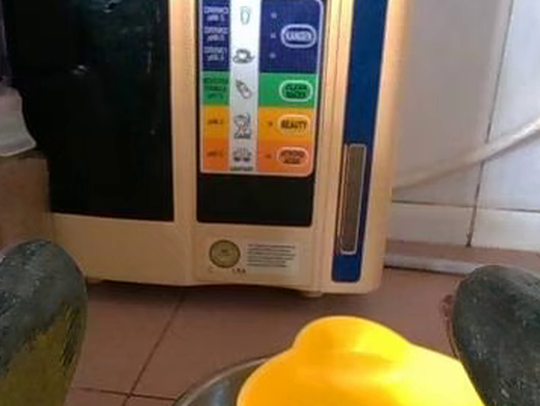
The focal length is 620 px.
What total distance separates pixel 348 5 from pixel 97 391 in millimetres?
249

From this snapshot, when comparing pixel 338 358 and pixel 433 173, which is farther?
pixel 433 173

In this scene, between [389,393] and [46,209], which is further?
[46,209]

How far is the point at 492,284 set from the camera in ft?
0.315

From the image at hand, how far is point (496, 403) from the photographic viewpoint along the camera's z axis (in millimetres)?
91

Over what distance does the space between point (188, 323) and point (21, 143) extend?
0.151 m

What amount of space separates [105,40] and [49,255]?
11.41 inches

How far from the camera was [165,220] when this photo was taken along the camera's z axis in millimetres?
383

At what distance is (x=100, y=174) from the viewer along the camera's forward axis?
0.377 metres

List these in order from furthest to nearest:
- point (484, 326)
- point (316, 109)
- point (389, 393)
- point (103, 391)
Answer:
1. point (316, 109)
2. point (103, 391)
3. point (389, 393)
4. point (484, 326)

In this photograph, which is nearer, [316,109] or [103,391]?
[103,391]

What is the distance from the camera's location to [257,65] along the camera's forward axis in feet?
1.160

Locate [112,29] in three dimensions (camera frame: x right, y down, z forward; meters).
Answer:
(-0.091, -0.099, 0.353)

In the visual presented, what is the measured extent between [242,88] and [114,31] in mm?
80

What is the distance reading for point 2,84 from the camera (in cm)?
35.6

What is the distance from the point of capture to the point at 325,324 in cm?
28.2

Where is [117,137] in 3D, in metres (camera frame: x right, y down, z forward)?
(-0.094, -0.040, 0.370)

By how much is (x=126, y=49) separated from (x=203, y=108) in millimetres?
55

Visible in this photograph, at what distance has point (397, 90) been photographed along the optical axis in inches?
14.25

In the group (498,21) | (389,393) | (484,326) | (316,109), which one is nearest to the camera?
(484,326)

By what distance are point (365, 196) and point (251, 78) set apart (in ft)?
0.322

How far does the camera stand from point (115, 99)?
1.192 feet

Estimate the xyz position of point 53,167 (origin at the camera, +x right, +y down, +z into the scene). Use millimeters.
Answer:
(-137, -22, 379)
